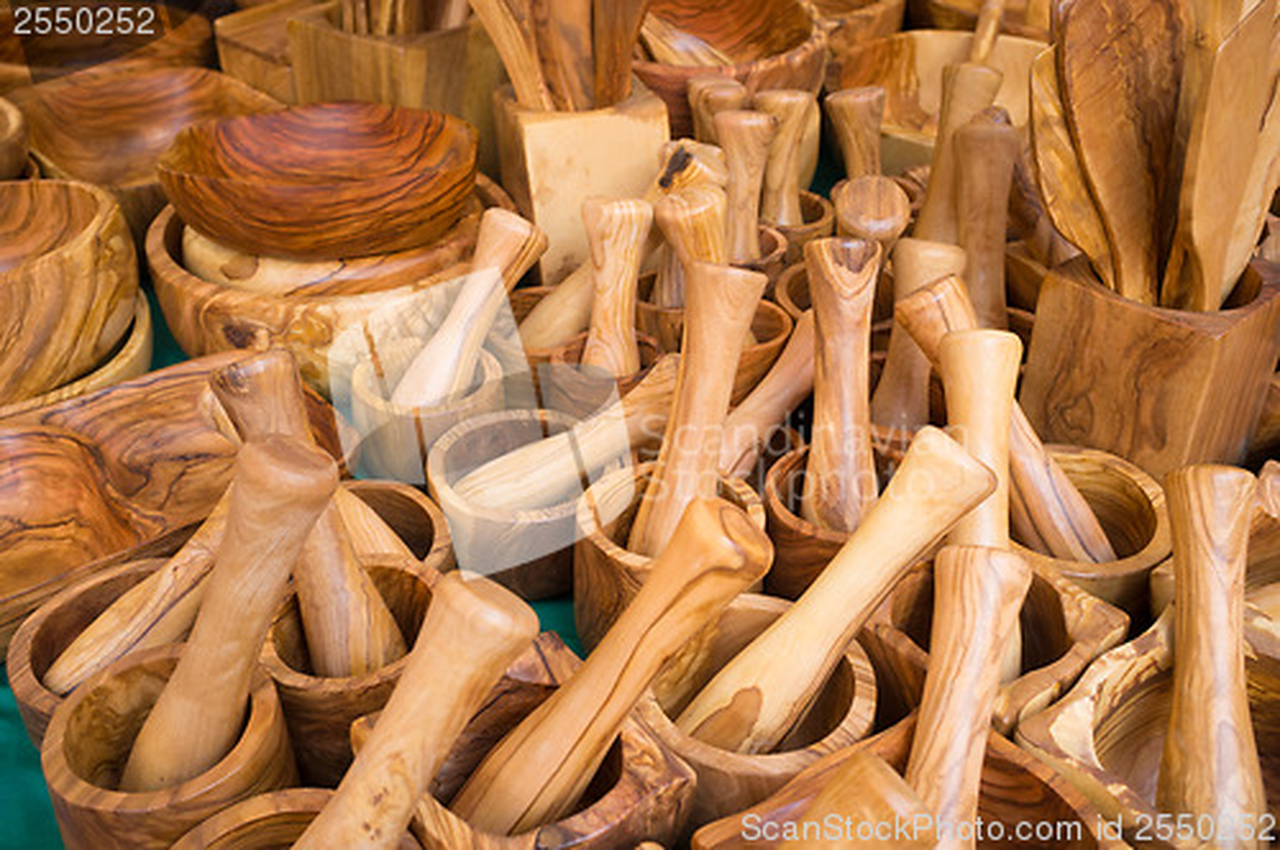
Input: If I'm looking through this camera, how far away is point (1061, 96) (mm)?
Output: about 735 mm
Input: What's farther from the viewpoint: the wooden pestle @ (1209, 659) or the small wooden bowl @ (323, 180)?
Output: the small wooden bowl
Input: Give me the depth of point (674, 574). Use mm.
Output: about 569 mm
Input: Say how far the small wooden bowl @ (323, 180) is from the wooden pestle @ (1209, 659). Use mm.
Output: about 527 mm
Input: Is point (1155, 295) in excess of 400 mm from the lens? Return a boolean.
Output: true
